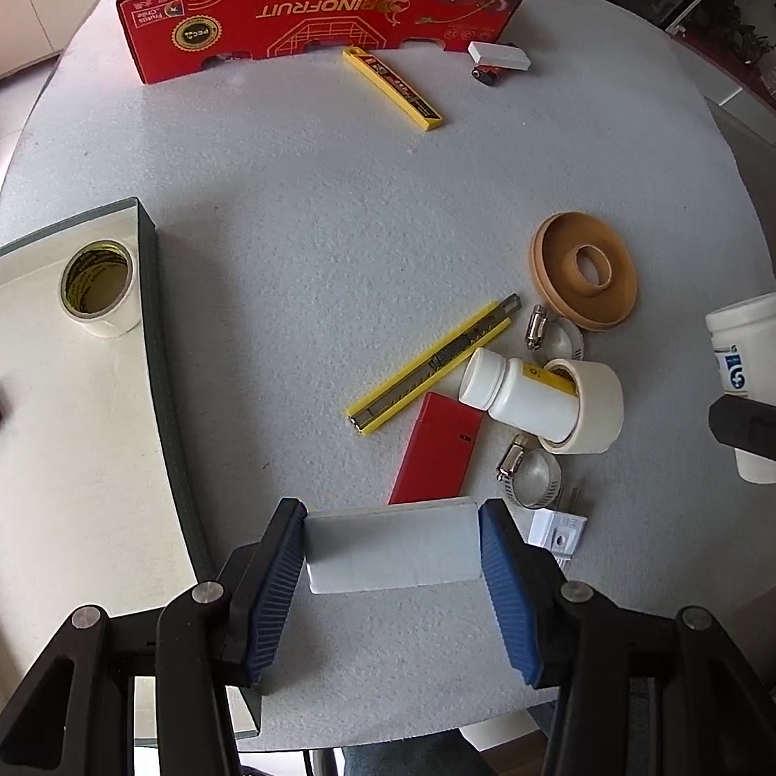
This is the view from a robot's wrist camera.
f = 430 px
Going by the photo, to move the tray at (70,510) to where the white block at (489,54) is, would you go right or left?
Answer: right
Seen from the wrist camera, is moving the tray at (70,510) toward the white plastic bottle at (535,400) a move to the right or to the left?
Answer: right
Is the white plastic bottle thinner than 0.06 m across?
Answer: yes
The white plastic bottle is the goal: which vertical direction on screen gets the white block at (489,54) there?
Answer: down
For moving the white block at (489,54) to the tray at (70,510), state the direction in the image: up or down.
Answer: down
